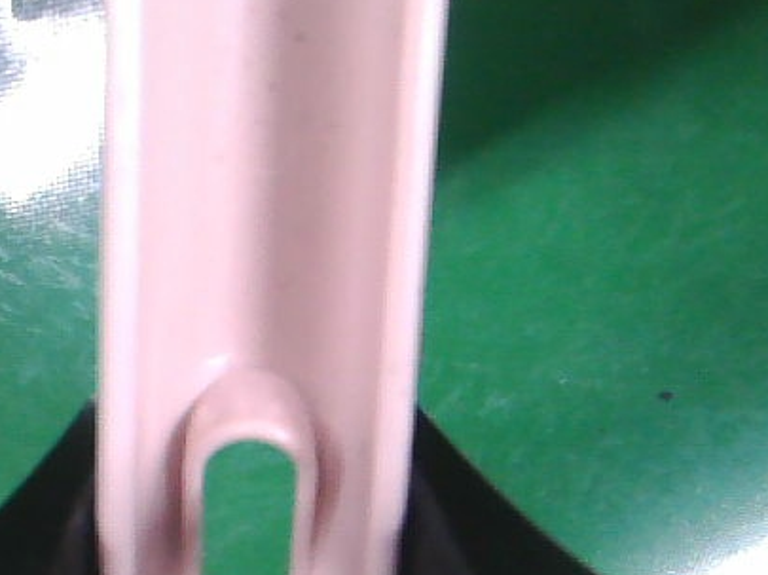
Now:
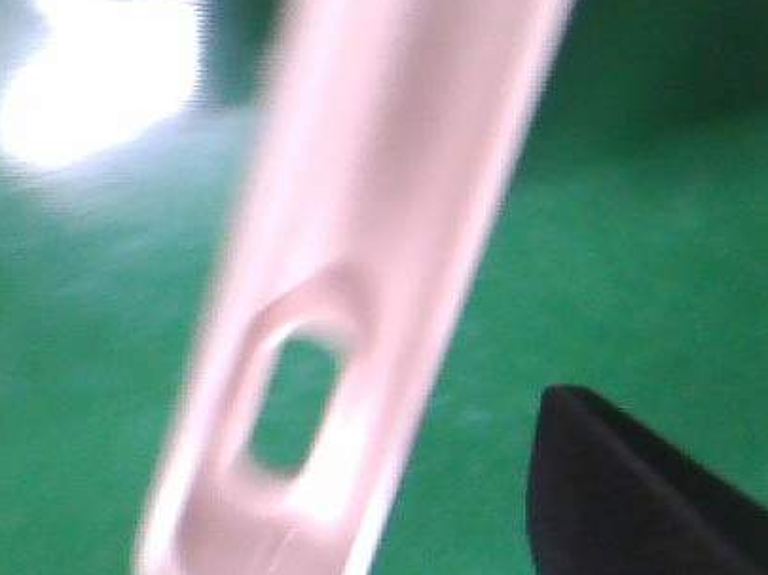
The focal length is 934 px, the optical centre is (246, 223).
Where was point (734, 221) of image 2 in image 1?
[736, 113]
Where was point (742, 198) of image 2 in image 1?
[738, 85]
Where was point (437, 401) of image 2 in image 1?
[452, 397]
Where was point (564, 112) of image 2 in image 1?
[503, 45]
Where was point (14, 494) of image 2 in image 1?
out of view
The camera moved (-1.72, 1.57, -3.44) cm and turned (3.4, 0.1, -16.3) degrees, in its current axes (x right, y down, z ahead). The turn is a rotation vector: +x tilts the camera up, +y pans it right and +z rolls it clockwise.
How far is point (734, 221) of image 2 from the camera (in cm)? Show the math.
Match in image 1: (736, 113)
Lens distortion: small
Without the rotation = (736, 113) rotated by (-3.4, -0.1, 16.3) degrees = (737, 309)
Shift in y = 309 − 221 = 88 px
Pixels from centre = 309 − 223 = 86 px
Depth = (focal length × move down − pixels from centre × move ahead) / shift = (934 × 1.57 − 86 × (-3.44)) / 88 = (1466.38 − (-295.84)) / 88 = 1762.22 / 88 = 20.0 cm
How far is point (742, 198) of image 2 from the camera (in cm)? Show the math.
Match in image 1: (738, 85)
Lens distortion: small
Without the rotation = (738, 85) rotated by (-3.4, -0.1, 16.3) degrees = (746, 283)
Shift in y = 283 − 198 = 85 px
Pixels from centre = 283 − 223 = 60 px
Depth = (focal length × move down − pixels from centre × move ahead) / shift = (934 × 1.57 − 60 × (-3.44)) / 85 = (1466.38 − (-206.4)) / 85 = 1672.78 / 85 = 19.7 cm
